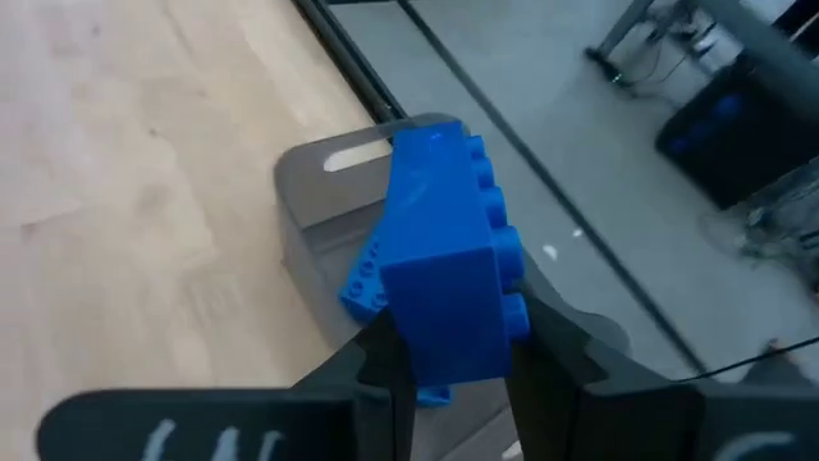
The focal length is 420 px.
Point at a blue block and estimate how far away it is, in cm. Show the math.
Position in the image: (451, 251)
Opposite edges: (379, 265), (519, 242)
Apparent span = √((519 - 379)² + (265 - 242)²) = 142 px
Real span ≈ 2.5 cm
Distance = focal length × real span / apparent span = 420 × 2.5 / 142 = 7.4 cm
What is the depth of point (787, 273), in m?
1.833
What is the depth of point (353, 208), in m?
0.306
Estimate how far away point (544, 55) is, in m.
2.151
